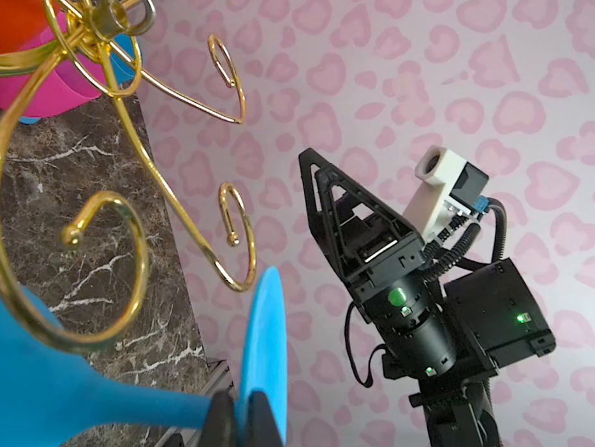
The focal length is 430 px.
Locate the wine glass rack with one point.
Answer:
(85, 31)

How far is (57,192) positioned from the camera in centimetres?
53.1

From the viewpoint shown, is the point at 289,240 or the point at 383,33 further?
the point at 289,240

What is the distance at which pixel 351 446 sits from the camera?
2.834ft

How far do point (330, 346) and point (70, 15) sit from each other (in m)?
0.768

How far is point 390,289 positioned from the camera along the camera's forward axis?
0.386 m

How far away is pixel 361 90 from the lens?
777 mm

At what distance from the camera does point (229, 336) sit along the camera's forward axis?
88.8 cm

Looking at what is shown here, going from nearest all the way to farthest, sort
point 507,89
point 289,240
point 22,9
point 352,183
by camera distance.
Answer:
1. point 22,9
2. point 352,183
3. point 507,89
4. point 289,240

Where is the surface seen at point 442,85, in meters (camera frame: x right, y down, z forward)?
(0.242, -0.223, 0.752)

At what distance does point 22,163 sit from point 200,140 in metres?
0.400

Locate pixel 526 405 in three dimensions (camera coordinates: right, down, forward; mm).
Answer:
(361, 267, 794)

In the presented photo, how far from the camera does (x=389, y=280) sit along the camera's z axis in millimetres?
359

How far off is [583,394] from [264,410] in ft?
2.762

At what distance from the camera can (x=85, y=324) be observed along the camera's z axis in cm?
53.6

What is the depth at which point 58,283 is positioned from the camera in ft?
1.654

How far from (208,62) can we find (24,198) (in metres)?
0.466
